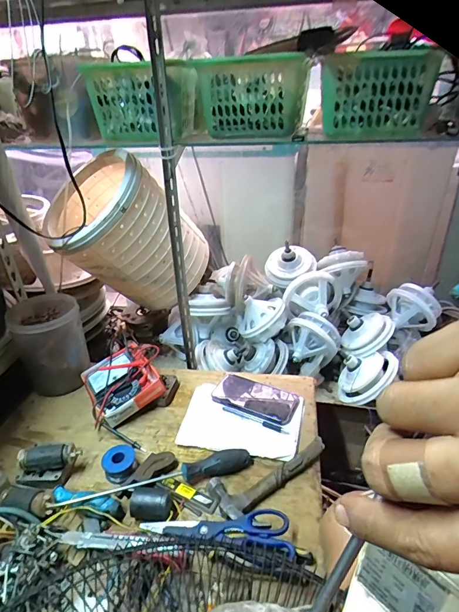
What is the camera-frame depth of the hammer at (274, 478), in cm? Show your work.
Edge pixels: (208, 493), (323, 447)
True span across the line of sight: about 20.4 cm
Span in the image = sqrt((323 - 208)^2 + (493 - 447)^2) = 124 px
Focal length: about 380 px
Depth = focal length * true span / span in the image = 380 * 20.4 / 124 = 62.5 cm
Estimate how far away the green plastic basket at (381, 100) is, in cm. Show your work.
Edge pixels: (320, 79), (437, 79)
True span across the line of sight: about 18.9 cm
Span in the image = 437 - 320 = 117 px
Depth = focal length * true span / span in the image = 380 * 18.9 / 117 = 61.4 cm
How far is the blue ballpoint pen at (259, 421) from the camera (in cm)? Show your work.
Edge pixels: (222, 406), (288, 432)
True span across the line of sight: about 13.3 cm
Span in the image = sqrt((288 - 222)^2 + (432 - 406)^2) = 71 px
Depth = focal length * true span / span in the image = 380 * 13.3 / 71 = 71.2 cm
